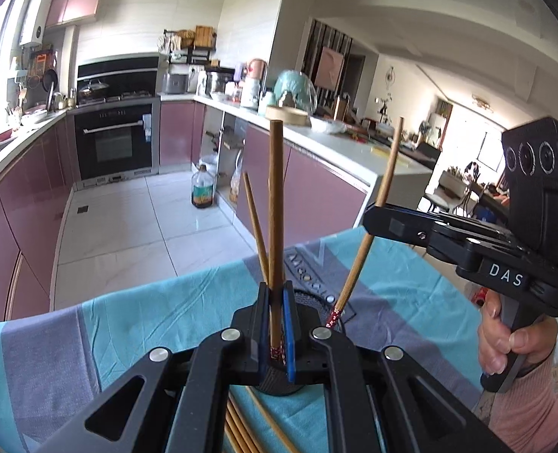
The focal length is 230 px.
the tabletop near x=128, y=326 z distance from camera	0.23 metres.
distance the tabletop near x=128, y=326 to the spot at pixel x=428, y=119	6.57 metres.
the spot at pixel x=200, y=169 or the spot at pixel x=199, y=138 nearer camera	The spot at pixel x=200, y=169.
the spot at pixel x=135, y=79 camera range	1.60 metres.
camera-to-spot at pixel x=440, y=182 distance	3.65 metres.
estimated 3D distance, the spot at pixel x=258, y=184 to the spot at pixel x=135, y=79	1.79 metres.
